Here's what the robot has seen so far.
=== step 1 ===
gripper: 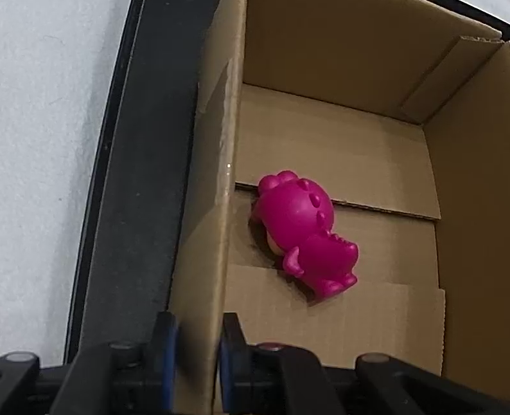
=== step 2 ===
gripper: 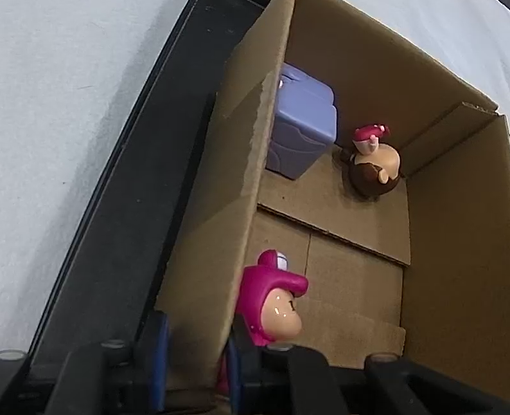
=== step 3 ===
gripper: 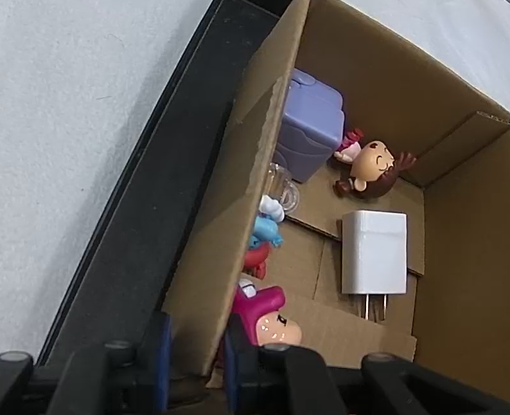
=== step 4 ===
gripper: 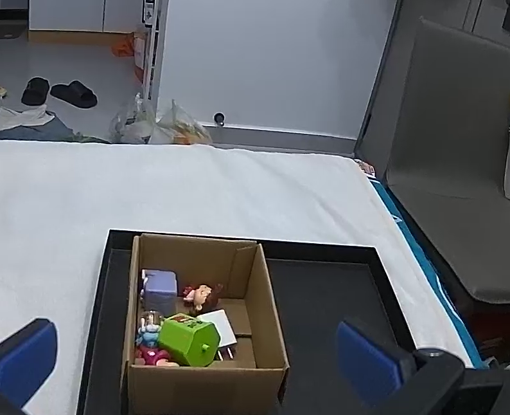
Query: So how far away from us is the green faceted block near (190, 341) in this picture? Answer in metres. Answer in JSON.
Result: {"answer_m": 0.463}
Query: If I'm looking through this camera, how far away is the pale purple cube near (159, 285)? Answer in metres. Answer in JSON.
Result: {"answer_m": 0.533}
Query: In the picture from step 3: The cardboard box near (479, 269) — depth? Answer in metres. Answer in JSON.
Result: {"answer_m": 0.237}
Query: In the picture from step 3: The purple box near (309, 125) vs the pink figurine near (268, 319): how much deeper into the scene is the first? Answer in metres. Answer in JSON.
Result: {"answer_m": 0.039}
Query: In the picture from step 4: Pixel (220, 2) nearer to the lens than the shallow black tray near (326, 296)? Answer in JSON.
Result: {"answer": false}
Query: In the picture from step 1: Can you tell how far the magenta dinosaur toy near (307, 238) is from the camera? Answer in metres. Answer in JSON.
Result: {"answer_m": 0.206}
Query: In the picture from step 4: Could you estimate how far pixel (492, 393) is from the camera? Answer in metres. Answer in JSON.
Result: {"answer_m": 0.088}
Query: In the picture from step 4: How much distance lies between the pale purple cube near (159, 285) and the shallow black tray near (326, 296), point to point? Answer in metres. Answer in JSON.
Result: {"answer_m": 0.238}
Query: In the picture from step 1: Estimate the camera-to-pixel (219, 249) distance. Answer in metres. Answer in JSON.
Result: {"answer_m": 0.139}
